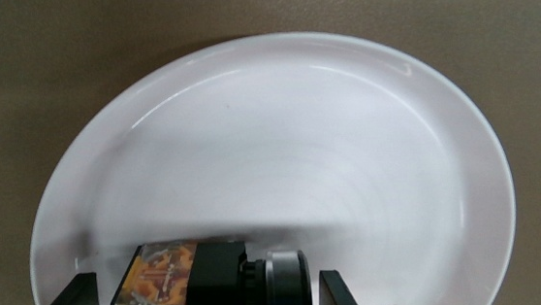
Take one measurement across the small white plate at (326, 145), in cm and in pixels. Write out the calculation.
Actual size ≈ 16.7 cm
Opposite edges: (36, 217), (510, 176)
Size in pixels = √((510 - 36)² + (217 - 176)²) = 476 px
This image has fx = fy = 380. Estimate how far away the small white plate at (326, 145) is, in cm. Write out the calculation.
Distance from the camera = focal length × actual size / size in pixels = 380 × 16.7 / 476 = 13.3 cm
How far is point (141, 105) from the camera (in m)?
0.126
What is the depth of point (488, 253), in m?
0.156
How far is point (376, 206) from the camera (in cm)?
15.7
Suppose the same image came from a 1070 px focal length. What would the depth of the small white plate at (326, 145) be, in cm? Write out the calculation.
Distance from the camera = focal length × actual size / size in pixels = 1070 × 16.7 / 476 = 37.5 cm
